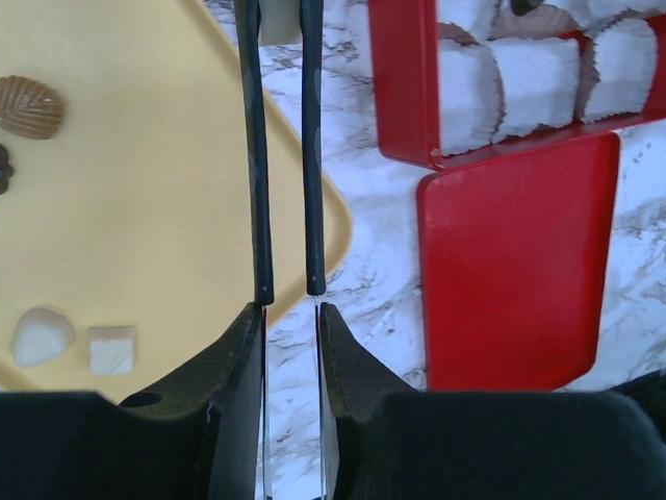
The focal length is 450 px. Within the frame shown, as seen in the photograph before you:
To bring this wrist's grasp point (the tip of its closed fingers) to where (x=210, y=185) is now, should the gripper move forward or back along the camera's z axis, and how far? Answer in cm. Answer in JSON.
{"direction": "forward", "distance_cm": 11.9}

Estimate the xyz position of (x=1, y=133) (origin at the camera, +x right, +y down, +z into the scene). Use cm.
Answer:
(-16.5, -5.8, 21.6)

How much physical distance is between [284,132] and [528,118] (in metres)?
0.196

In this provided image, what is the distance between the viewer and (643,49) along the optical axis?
354 mm

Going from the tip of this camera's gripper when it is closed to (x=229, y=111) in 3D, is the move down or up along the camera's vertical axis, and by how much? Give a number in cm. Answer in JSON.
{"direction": "up", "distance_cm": 10.0}

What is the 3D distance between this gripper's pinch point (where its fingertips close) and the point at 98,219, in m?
0.158

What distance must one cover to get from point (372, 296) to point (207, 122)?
172 mm

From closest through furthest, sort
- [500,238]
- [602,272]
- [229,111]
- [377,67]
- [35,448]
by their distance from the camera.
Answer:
[35,448]
[229,111]
[377,67]
[500,238]
[602,272]

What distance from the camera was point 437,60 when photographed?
236mm

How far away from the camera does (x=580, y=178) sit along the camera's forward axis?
397mm

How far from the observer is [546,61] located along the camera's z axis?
0.340m

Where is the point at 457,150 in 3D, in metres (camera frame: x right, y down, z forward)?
(0.089, -0.071, 0.327)

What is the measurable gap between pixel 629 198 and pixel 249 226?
36.8 centimetres

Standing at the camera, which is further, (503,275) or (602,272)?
(602,272)

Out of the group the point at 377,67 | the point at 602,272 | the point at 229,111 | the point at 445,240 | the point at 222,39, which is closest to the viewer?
the point at 222,39

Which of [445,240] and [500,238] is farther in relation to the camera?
[500,238]

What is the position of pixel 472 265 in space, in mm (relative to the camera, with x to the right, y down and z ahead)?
(114, 13, 374)

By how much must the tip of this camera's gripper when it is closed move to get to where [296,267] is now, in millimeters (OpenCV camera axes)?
(-12, -9, 158)

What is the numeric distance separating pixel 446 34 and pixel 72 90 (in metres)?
0.217

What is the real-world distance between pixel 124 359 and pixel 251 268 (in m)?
0.094

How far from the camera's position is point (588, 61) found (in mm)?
336

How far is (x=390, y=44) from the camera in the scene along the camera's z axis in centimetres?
26.5

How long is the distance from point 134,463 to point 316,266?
0.094 m

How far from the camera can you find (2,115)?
200 mm

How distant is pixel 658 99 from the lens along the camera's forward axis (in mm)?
372

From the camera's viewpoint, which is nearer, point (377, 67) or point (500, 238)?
point (377, 67)

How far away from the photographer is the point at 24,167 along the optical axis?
0.224 meters
